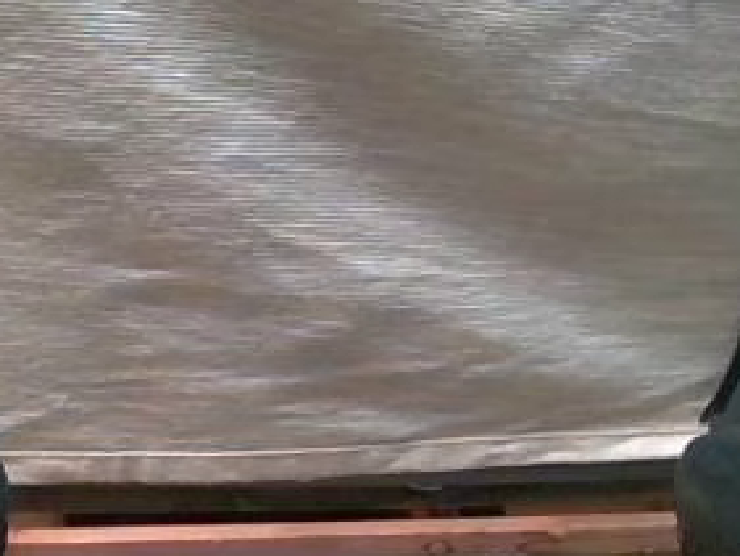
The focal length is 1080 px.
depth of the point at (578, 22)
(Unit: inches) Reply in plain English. From where the picture was taken, the point at (578, 22) is about 11.6 inches away.
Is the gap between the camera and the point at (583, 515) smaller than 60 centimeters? yes
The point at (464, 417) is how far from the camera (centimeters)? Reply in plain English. In this image, the depth of the point at (464, 417) is roughly 36.5 centimeters.
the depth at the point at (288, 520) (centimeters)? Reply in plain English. The camera is separated from the point at (288, 520) by 37.8 centimeters.
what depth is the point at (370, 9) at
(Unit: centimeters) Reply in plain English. Looking through the camera, the point at (370, 9) is about 28.0 centimeters away.
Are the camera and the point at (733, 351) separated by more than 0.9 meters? no
